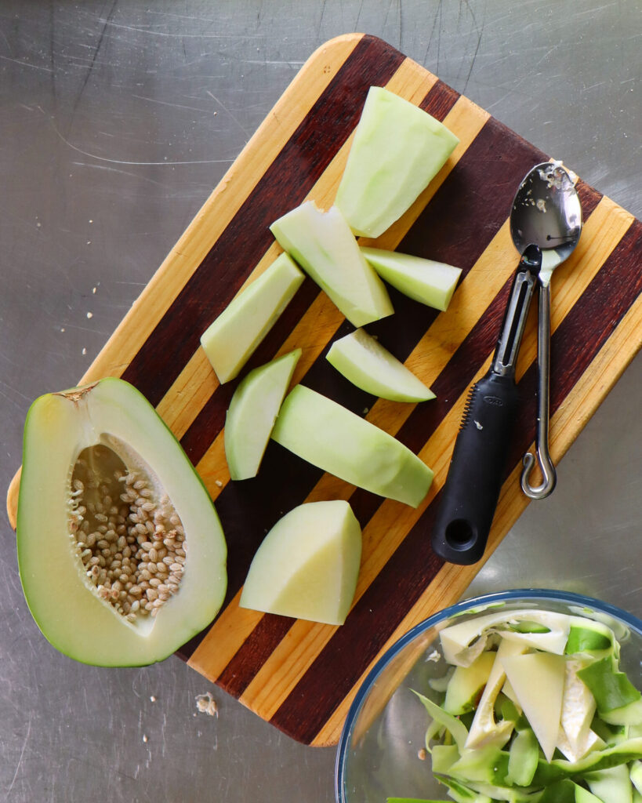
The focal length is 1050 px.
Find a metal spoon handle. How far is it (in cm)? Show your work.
Location: (542, 406)
Edge pixels: (538, 498), (548, 281)
Span in pixels = sqrt((548 - 538)**2 + (498 - 281)**2) = 217 px
Physical span ~ 12.1 cm
Depth = focal length * physical span / span in pixels = 1050 * 12.1 / 217 = 58.5 cm
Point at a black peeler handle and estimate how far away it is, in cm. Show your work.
Location: (484, 434)
Edge pixels: (453, 561), (533, 245)
Span in pixels = sqrt((533 - 453)**2 + (561 - 245)**2) = 326 px
Physical span ~ 17.7 cm
Depth = focal length * physical span / span in pixels = 1050 * 17.7 / 326 = 57.0 cm
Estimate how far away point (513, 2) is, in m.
0.646
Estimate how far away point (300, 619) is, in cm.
60.8
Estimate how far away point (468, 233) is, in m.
0.593
